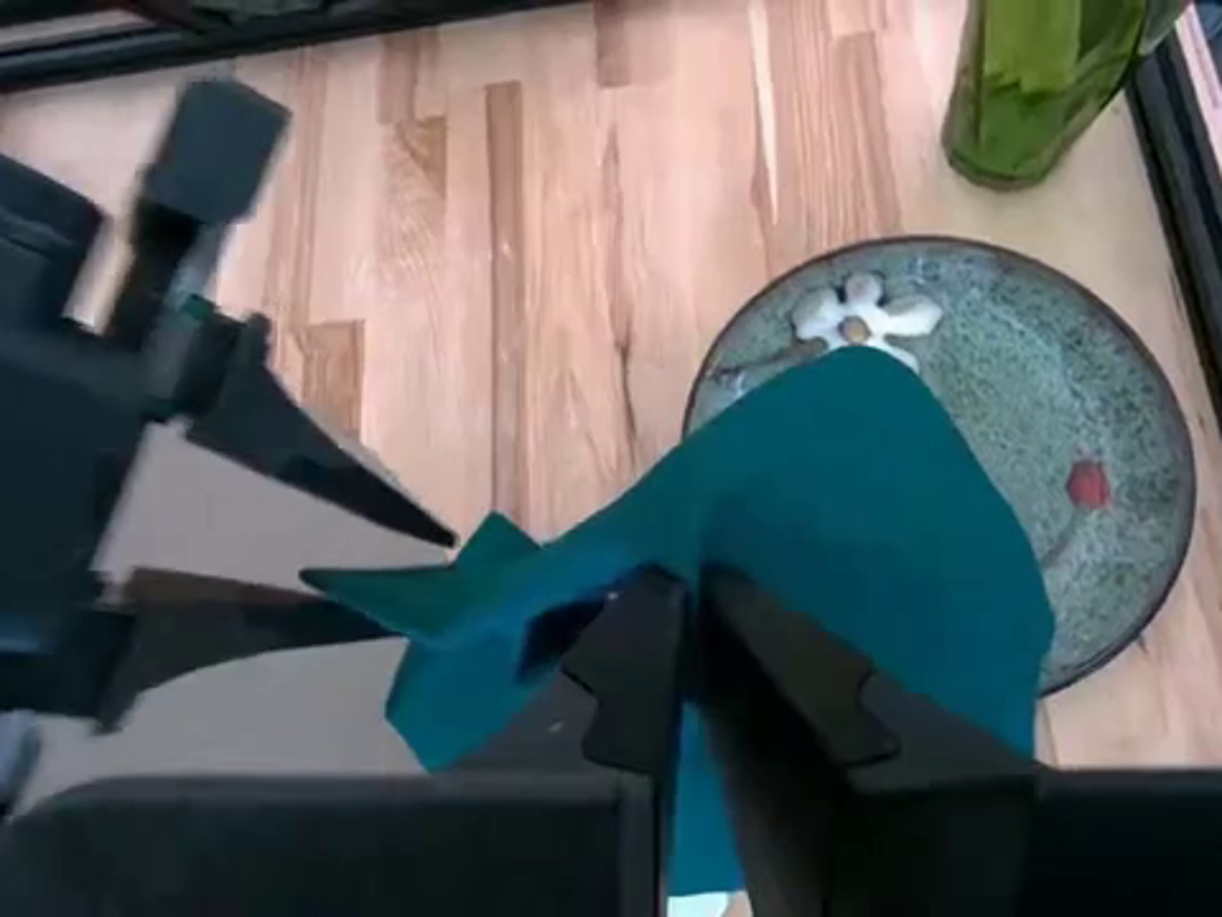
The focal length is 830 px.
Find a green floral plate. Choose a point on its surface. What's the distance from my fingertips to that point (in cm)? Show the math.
Where the fingertips would meet: at (698, 602), depth ~ 10.9 cm
Green floral plate: at (1027, 357), depth ~ 37.4 cm
Forward = object depth - fingertip depth = 37.4 - 10.9 = 26.5 cm
Right of the fingertips ~ 17.6 cm
Down from the fingertips ~ -6.6 cm
Distance = sqrt(forward**2 + right**2 + down**2) = sqrt(26.5**2 + 17.6**2 + (-6.6)**2) = 32.5 cm
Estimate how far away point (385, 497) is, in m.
0.21
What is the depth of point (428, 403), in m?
0.42
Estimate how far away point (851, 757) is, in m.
0.06
